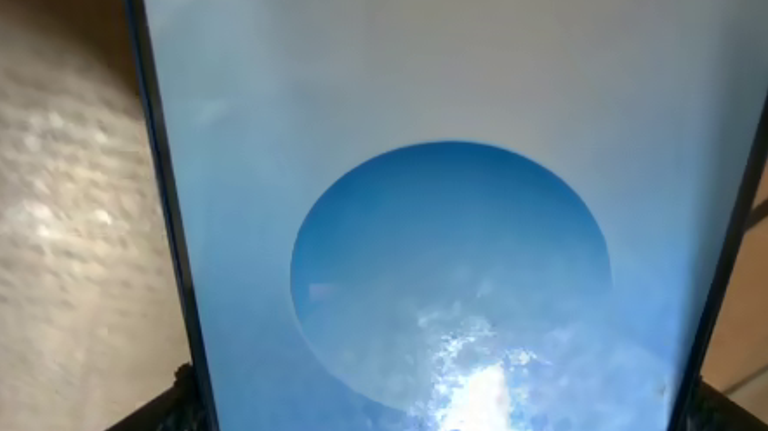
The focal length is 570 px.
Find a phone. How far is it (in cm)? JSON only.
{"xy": [466, 84], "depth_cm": 6.6}
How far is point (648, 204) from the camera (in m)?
0.072
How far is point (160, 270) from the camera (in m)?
0.119
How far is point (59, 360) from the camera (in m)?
0.124
